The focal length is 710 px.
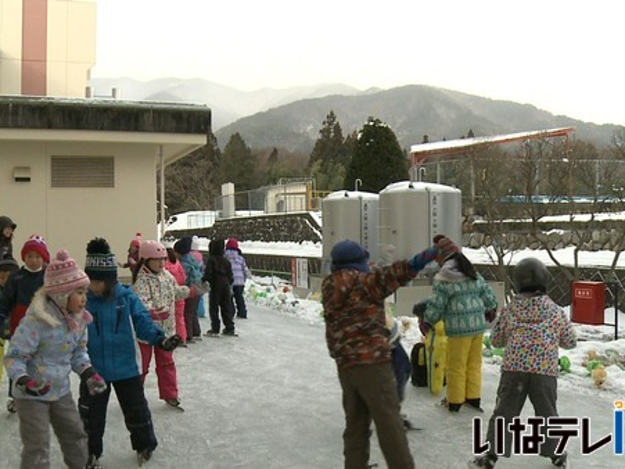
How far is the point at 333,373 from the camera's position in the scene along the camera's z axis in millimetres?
8536

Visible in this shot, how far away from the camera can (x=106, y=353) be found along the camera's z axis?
16.6 feet

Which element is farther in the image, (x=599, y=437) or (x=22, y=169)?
(x=22, y=169)

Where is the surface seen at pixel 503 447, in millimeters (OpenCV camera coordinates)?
(1383, 1542, 5191)

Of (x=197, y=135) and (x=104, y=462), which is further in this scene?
(x=197, y=135)

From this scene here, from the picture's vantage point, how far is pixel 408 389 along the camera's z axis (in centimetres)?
748

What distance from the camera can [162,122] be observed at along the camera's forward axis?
14.9 metres

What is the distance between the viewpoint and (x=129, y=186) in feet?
49.9

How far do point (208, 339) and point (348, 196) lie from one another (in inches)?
265

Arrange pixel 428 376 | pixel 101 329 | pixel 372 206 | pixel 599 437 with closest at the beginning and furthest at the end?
pixel 101 329 → pixel 599 437 → pixel 428 376 → pixel 372 206

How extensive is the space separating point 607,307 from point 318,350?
9.42 meters

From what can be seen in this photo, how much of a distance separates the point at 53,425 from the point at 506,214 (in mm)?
20003

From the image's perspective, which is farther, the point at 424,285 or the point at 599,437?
the point at 424,285

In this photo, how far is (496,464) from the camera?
17.3ft

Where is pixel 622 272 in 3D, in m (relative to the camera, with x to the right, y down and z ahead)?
(7.13, 0.88, 16.60)

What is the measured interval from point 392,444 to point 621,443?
2563 mm

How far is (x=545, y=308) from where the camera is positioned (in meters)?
5.16

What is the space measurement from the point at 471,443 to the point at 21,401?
3.52 metres

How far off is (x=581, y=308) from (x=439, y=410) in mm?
6390

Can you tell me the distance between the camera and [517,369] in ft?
16.7

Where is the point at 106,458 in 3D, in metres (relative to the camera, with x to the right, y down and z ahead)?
(-1.59, 1.73, 5.39)

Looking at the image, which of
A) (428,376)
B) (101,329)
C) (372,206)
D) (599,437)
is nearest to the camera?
(101,329)

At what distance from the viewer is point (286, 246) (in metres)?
27.9
